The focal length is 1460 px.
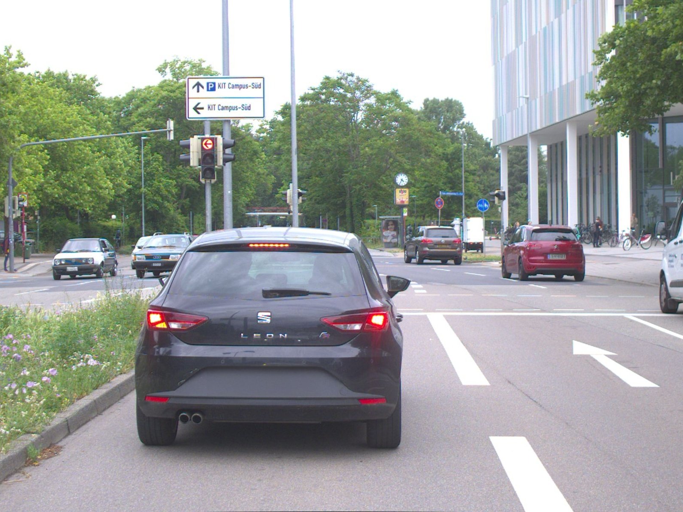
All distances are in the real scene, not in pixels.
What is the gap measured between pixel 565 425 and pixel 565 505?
3.07 m

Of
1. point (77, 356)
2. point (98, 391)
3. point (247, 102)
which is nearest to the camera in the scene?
point (98, 391)

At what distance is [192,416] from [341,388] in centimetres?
89

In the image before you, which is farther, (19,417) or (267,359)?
(19,417)

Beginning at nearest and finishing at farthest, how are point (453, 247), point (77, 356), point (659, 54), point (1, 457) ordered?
point (1, 457), point (77, 356), point (659, 54), point (453, 247)

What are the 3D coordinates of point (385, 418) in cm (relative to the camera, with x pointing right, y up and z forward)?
(26, -97, 876)

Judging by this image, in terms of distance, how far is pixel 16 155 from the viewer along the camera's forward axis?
2565 inches

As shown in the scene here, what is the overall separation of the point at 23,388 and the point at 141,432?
182 centimetres

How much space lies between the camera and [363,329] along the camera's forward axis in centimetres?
866

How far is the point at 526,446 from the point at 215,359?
8.05 ft

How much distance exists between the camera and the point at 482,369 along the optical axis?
49.1ft

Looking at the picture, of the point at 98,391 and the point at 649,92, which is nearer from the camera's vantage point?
the point at 98,391

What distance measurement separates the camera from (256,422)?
8600mm

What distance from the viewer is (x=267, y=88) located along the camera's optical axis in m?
32.3

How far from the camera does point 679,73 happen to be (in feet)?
120

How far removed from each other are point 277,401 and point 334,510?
3.44 feet

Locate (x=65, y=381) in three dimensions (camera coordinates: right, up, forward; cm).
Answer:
(-217, -98, 1149)

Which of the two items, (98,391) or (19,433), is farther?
(98,391)

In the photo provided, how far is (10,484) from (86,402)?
2.71m

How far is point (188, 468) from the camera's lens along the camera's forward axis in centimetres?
911

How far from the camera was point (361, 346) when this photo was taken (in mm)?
8600

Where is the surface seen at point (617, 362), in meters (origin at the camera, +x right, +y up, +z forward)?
(2.98, -1.14, 15.81)

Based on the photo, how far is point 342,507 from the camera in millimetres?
7917
